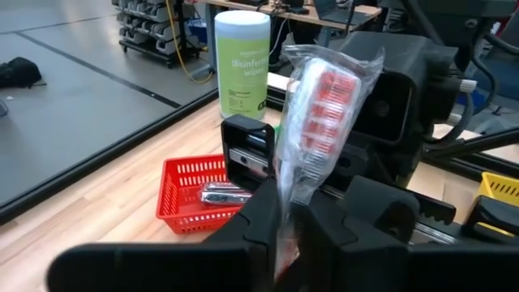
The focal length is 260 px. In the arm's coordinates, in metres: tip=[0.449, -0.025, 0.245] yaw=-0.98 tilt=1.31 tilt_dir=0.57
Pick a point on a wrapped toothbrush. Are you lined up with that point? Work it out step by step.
Wrapped toothbrush: at (312, 122)
Going straight down, the gripper lands at: (285, 194)
Gap right in the image ≈ 0.005 m
Gap up in the image ≈ 0.002 m
Image right, in the arm's axes = (cos(yaw), sin(yaw)) = (cos(-0.98), sin(-0.98)) = (0.557, -0.830)
Image up, in the arm's axes = (-sin(yaw), cos(yaw)) = (0.830, 0.557)
Move = gap right × image right + gap up × image up = 0.005 × (0.557, -0.830) + 0.002 × (0.830, 0.557) = (0.004, -0.003) m
New position = tip + move = (0.449, -0.025) + (0.004, -0.003) = (0.453, -0.028) m
Distance to move = √(0.004² + (-0.003)²) = 0.005 m
Lined up (within 0.02 m)? 0.005 < 0.02, so yes
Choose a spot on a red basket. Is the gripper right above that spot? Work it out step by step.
Red basket: at (195, 191)
Going straight down, the gripper lands at: (285, 194)
Gap right in the image ≈ -0.098 m
Gap up in the image ≈ 0.228 m
Image right, in the arm's axes = (cos(yaw), sin(yaw)) = (cos(-0.98), sin(-0.98)) = (0.557, -0.830)
Image up, in the arm's axes = (-sin(yaw), cos(yaw)) = (0.830, 0.557)
Move = gap right × image right + gap up × image up = -0.098 × (0.557, -0.830) + 0.228 × (0.830, 0.557) = (0.135, 0.208) m
New position = tip + move = (0.449, -0.025) + (0.135, 0.208) = (0.584, 0.183) m
Distance to move = √(0.135² + 0.208²) = 0.248 m
Lined up (within 0.02 m)? 0.248 ≥ 0.02, so no
